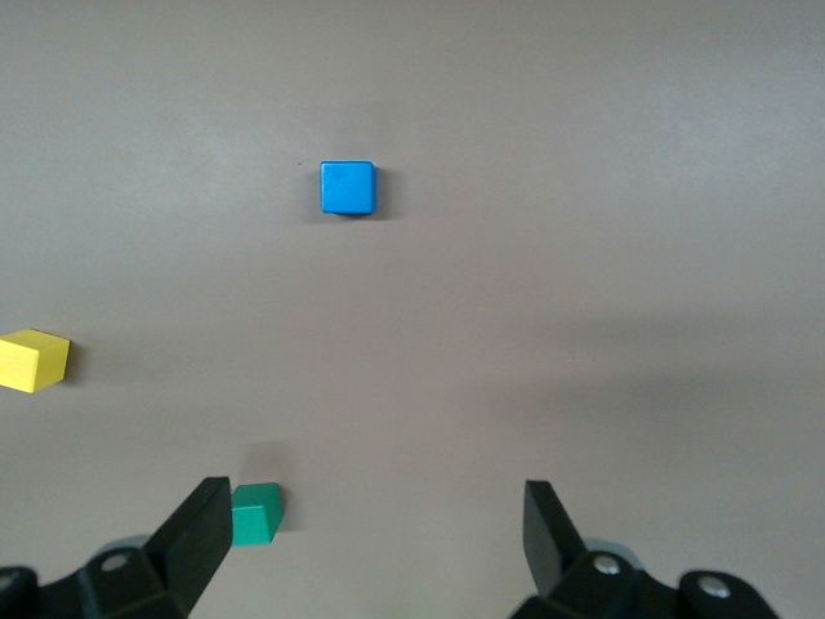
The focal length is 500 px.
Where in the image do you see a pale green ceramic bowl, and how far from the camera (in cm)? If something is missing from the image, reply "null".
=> null
